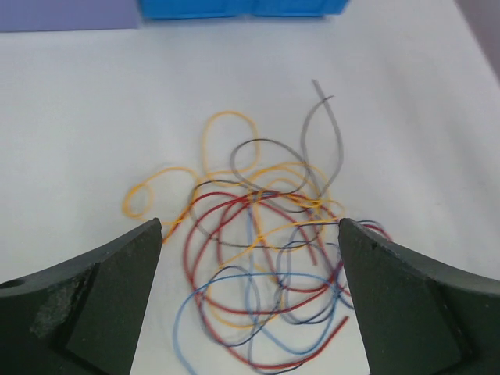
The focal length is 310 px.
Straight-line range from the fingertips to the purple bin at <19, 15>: 39.6 cm.
